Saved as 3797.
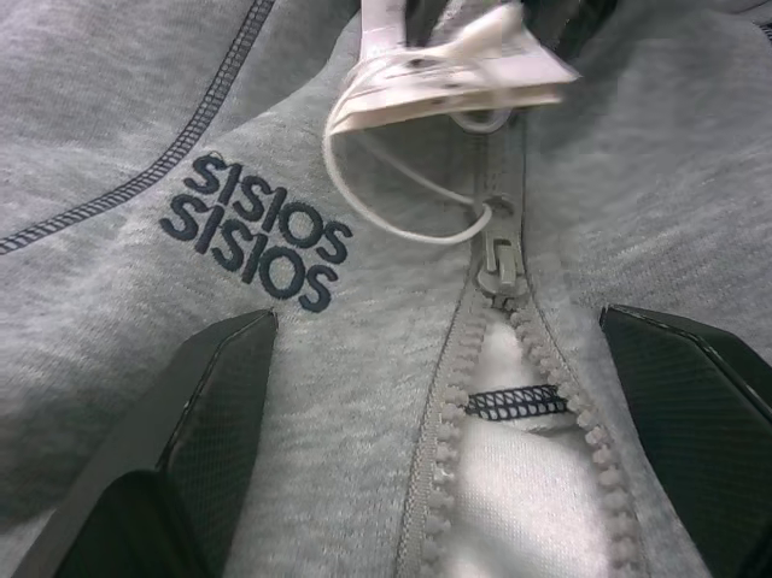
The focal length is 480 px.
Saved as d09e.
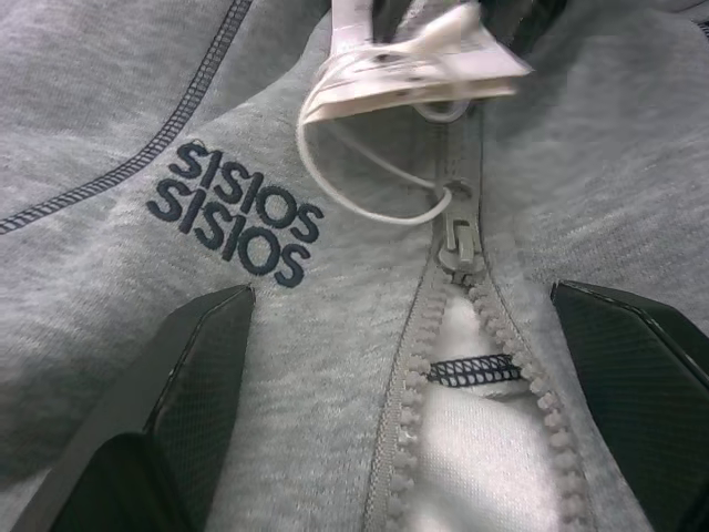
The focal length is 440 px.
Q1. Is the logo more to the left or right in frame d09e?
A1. Left

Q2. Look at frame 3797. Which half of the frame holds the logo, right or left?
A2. Left

